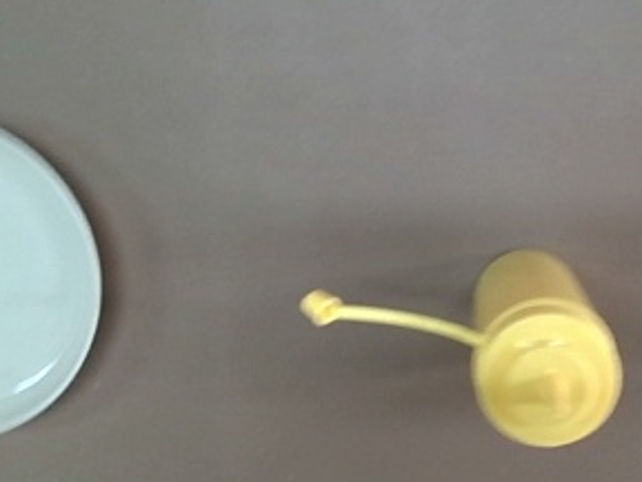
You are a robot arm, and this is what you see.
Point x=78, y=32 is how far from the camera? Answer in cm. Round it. Depth: 54 cm.
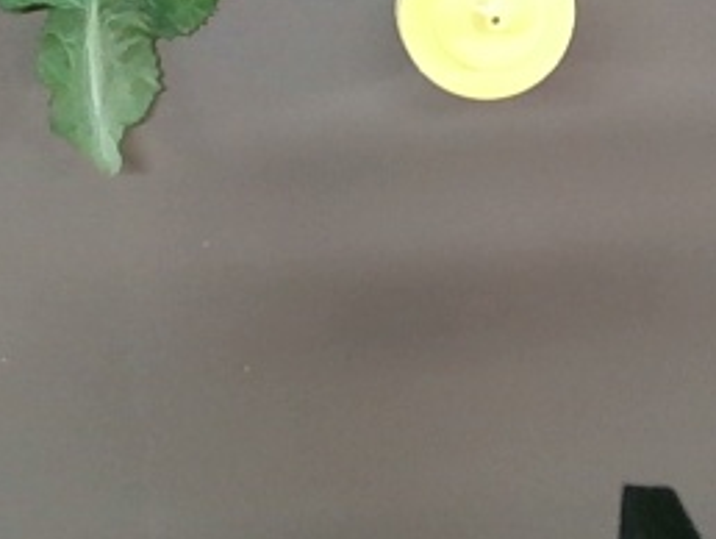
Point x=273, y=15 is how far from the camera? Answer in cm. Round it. Depth: 53 cm.
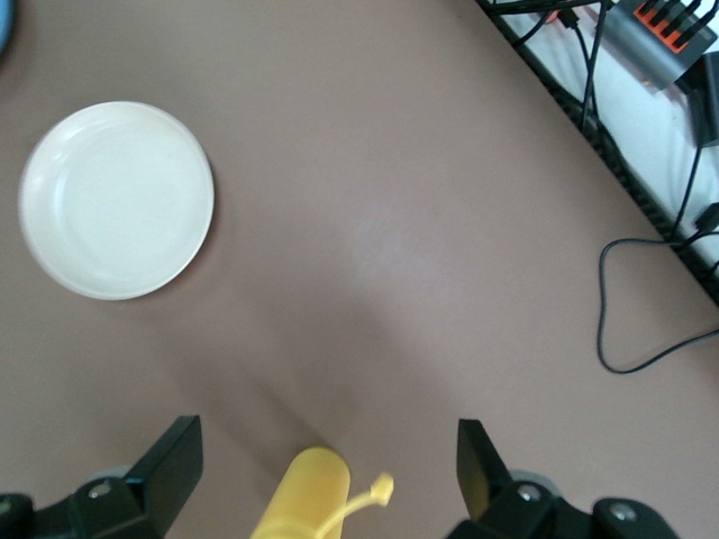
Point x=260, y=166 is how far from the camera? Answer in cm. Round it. Depth: 45 cm.
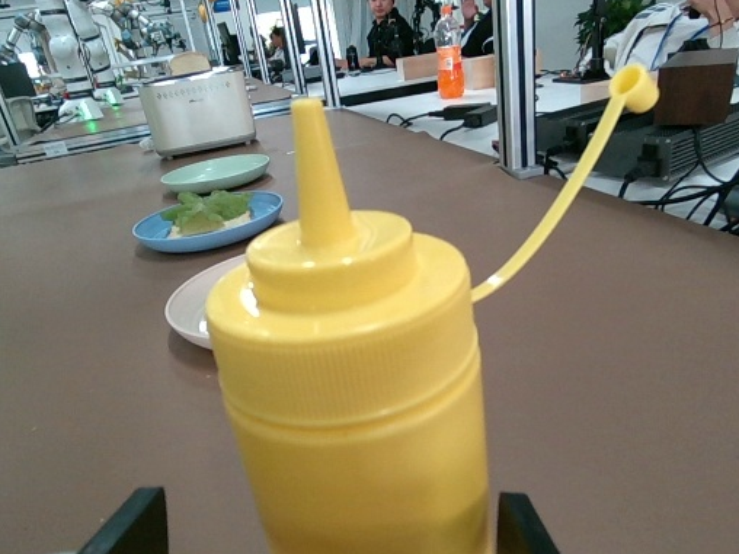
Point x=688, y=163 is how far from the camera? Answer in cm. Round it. Depth: 70 cm.
